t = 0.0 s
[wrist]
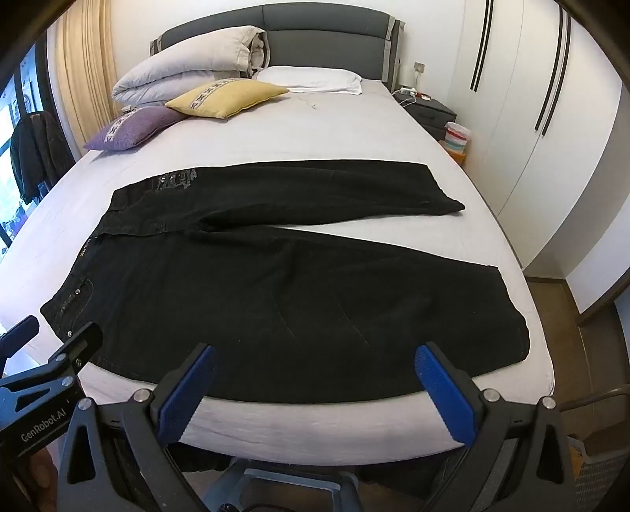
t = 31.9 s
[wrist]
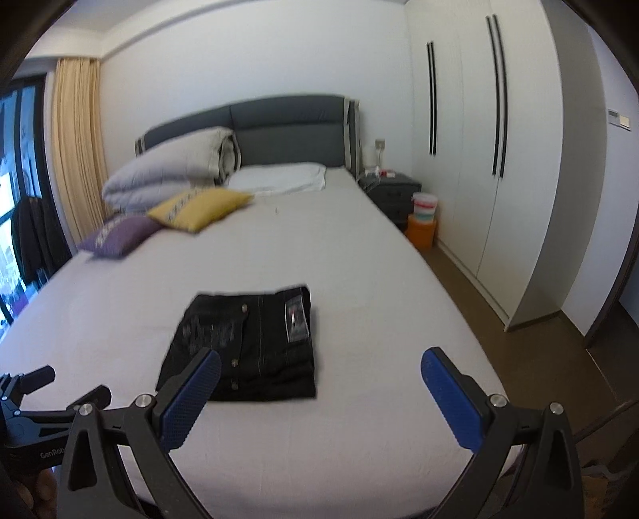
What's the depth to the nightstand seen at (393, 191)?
About 2242 mm.
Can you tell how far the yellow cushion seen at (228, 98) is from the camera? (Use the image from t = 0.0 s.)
Around 799 mm.
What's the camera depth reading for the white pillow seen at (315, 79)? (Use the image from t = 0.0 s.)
1296 mm from the camera.
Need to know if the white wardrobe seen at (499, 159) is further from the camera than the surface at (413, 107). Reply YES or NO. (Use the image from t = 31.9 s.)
NO
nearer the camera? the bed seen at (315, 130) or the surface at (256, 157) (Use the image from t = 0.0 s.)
The surface at (256, 157) is in front.
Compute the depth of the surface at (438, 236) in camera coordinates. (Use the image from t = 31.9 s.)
About 2185 mm from the camera.
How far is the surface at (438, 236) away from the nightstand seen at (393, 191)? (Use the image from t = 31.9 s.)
It's about 620 mm.
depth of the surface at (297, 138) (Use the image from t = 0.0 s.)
676 mm.
